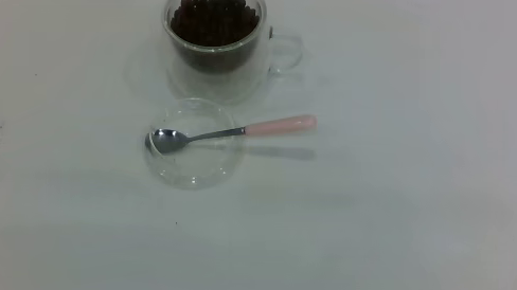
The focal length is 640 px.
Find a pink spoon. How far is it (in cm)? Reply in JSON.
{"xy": [167, 141], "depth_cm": 56.7}
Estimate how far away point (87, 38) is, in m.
0.627
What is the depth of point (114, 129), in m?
0.576
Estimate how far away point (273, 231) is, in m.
0.523
